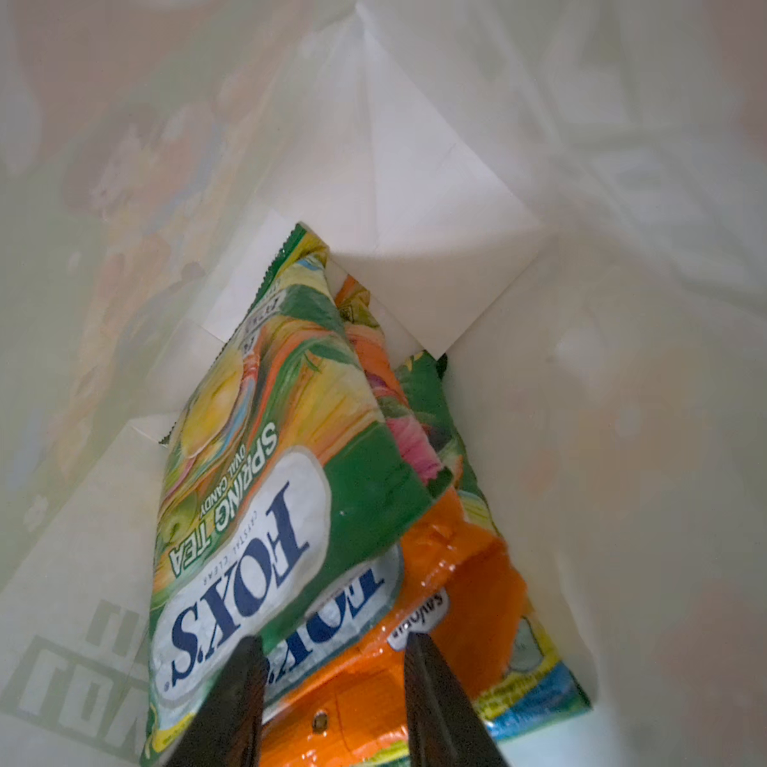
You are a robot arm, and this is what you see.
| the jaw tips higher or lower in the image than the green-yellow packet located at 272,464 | Lower |
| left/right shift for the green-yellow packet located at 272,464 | Left by 1.7 centimeters |
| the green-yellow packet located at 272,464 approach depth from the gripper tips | 5.5 centimeters |
